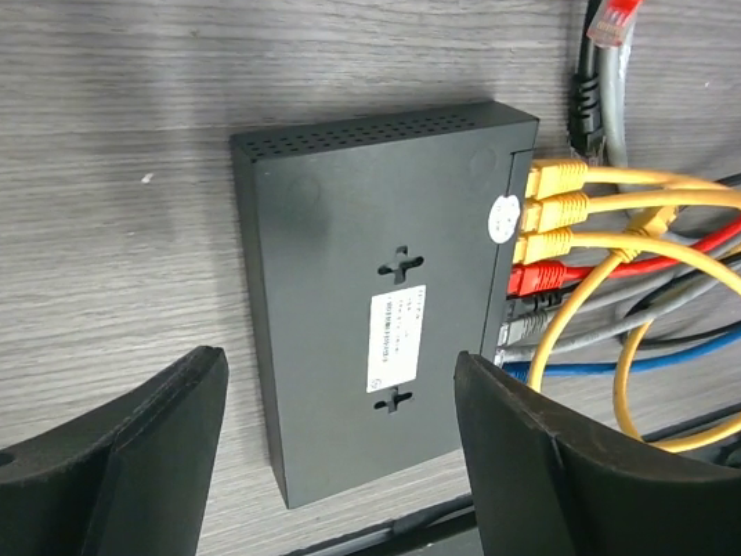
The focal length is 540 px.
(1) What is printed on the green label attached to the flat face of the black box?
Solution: The label on the black box is white rather than green, and its fine print is not clearly legible.
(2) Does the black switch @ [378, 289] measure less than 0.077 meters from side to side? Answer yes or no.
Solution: no
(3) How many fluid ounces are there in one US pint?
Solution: 16 fluid ounces
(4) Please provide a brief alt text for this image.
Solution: Gripper over a black network device with colourful cables
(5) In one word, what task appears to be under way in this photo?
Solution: Cabling
